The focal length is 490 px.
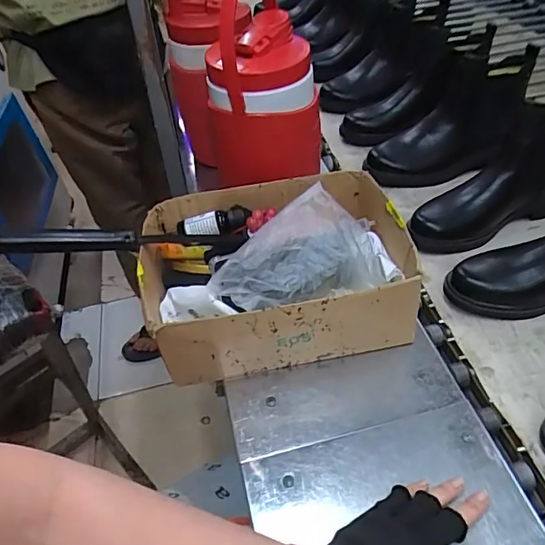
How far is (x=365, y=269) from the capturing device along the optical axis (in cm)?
50.0

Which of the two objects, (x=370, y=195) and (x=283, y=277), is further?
(x=370, y=195)

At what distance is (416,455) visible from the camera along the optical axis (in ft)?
1.451

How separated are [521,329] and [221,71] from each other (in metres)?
0.457

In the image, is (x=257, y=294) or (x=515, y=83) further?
(x=515, y=83)

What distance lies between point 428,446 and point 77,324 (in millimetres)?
1384

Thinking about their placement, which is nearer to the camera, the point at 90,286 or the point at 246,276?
the point at 246,276

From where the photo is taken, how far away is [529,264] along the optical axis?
0.563 m

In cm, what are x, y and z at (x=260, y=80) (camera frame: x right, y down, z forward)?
(-1.3, -21.1, 53.6)

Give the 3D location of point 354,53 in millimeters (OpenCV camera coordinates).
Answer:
(170, -452, 1007)

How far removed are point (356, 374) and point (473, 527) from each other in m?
0.176

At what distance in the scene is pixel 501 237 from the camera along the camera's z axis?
26.91 inches

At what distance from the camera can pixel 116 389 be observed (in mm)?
1370

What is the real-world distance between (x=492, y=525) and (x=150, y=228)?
0.447 m

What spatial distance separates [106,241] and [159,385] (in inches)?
36.68

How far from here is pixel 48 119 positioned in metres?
0.990

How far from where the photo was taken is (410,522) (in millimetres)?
374

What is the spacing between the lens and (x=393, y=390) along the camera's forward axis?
1.627ft

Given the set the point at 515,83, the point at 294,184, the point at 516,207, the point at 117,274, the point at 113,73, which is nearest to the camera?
the point at 294,184

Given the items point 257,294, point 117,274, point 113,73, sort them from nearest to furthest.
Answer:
point 257,294 < point 113,73 < point 117,274

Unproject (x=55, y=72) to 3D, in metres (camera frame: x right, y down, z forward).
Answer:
(-0.436, -0.402, 0.977)

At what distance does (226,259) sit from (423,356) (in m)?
0.232

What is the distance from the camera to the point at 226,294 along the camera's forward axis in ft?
1.579
